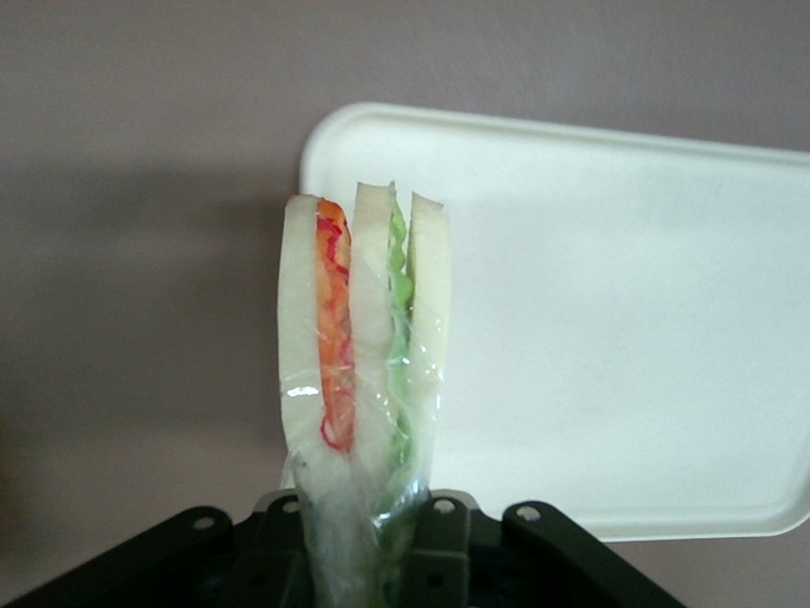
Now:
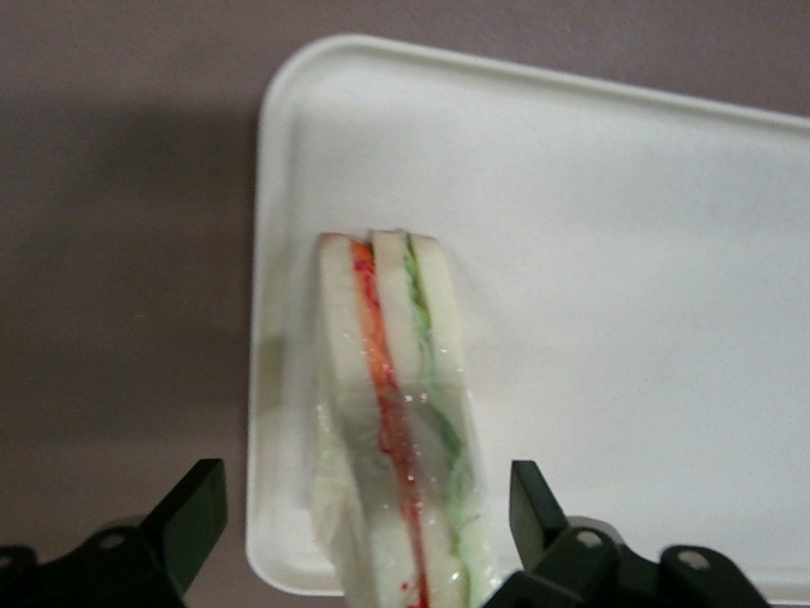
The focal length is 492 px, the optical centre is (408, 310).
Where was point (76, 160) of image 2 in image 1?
[163, 206]
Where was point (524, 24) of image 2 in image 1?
[489, 88]
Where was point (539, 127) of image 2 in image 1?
[506, 159]
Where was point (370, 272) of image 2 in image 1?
moved
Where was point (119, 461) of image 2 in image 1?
[190, 445]
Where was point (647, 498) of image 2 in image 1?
[620, 450]
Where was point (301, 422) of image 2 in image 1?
hidden
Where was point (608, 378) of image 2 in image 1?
[577, 350]
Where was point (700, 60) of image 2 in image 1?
[618, 104]
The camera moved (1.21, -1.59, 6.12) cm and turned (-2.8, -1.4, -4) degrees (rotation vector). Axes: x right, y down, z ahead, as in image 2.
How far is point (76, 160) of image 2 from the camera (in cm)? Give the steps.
Same point in image 1: (163, 206)
Lens distortion: small
With the camera's turn undone = (163, 206) rotated by (2.8, 1.4, 4) degrees = (184, 165)
Parallax in x = 184 − 76 = 108 px
Pixels from centre = 184 − 408 = -224 px
Depth = (focal length × move right − pixels from centre × move ahead) / parallax = (492 × 1.21 − (-224) × 6.12) / 108 = (595.32 − (-1370.88)) / 108 = 1966.2 / 108 = 18.2 cm
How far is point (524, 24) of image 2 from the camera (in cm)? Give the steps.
Same point in image 1: (489, 88)
Lens distortion: small
With the camera's turn undone = (489, 88) rotated by (2.8, 1.4, 4) degrees = (520, 64)
Parallax in y = 64 − 24 = 40 px
Pixels from centre = 64 − 310 = -246 px
Depth = (focal length × move down − pixels from centre × move ahead) / parallax = (492 × (-1.59) − (-246) × 6.12) / 40 = (-782.28 − (-1505.52)) / 40 = 723.24 / 40 = 18.1 cm
